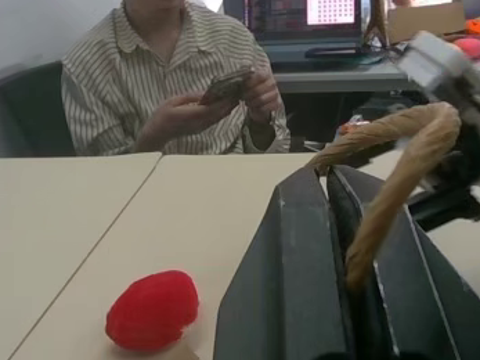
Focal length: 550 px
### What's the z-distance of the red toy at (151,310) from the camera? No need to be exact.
41 centimeters or so.

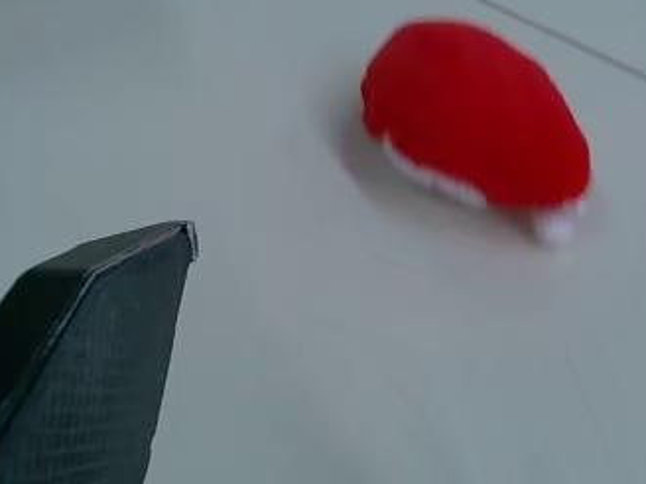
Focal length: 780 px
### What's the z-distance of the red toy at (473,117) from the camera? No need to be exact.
20 centimeters or so.

